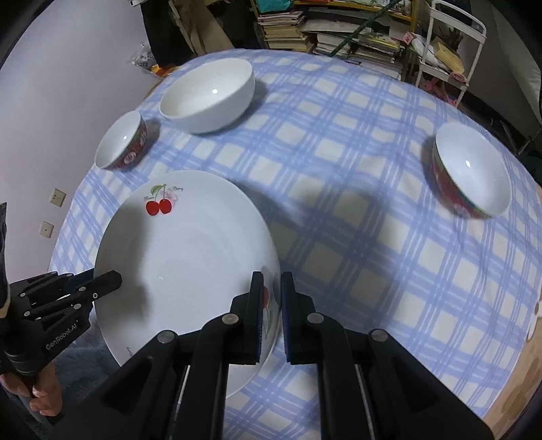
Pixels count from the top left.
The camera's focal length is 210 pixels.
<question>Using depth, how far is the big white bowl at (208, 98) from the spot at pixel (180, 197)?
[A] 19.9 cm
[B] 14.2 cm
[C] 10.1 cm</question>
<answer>[A] 19.9 cm</answer>
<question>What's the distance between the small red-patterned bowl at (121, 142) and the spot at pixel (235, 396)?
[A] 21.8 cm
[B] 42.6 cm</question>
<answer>[B] 42.6 cm</answer>
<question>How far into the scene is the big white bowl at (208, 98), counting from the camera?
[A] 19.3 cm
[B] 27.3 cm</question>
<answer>[B] 27.3 cm</answer>
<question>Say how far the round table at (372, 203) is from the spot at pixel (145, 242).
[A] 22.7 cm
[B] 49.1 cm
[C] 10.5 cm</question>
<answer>[A] 22.7 cm</answer>
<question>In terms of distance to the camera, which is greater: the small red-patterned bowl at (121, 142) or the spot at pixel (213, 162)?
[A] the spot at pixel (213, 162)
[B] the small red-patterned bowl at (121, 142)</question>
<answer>[B] the small red-patterned bowl at (121, 142)</answer>
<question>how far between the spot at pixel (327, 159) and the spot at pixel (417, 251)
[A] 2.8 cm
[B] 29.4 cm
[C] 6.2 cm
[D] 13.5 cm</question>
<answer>[D] 13.5 cm</answer>
